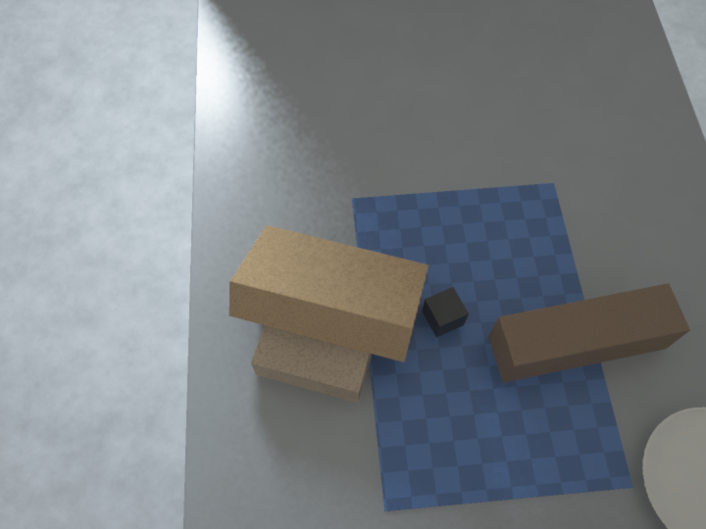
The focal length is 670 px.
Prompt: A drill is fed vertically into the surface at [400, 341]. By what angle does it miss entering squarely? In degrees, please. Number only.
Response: 62

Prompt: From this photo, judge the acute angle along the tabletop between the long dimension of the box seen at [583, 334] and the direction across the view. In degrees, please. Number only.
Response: 12

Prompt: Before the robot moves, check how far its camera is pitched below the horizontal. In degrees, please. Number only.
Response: 64

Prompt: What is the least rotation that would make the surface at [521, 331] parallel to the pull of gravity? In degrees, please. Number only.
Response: 90

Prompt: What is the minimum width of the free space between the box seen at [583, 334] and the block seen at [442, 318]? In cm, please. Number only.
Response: 2.6

